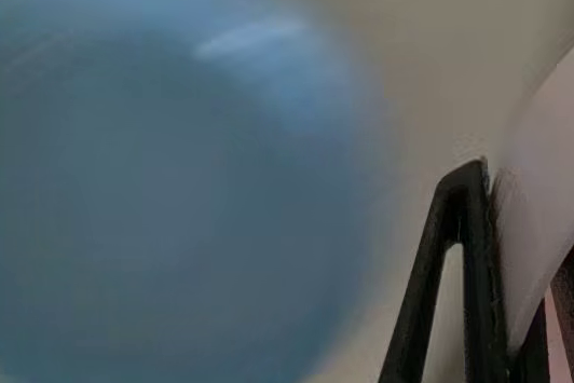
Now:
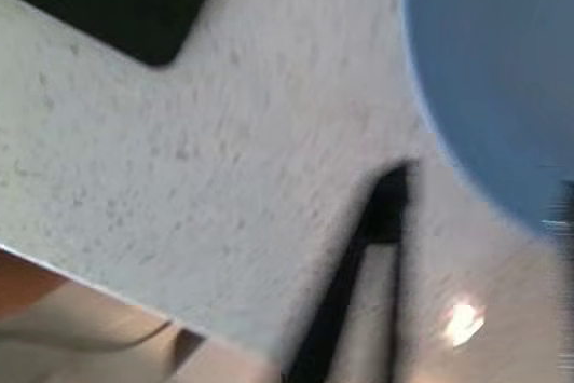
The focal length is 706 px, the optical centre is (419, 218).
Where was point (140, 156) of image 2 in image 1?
out of view
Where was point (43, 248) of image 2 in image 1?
out of view
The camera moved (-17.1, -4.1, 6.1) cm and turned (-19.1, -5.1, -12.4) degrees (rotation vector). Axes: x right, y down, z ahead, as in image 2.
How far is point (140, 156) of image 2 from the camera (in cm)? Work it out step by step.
Match in image 1: out of view, so can't triangulate
Depth ≈ 27.0 cm
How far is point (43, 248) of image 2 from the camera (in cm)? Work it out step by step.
Match in image 1: out of view, so can't triangulate
Depth ≈ 27.8 cm
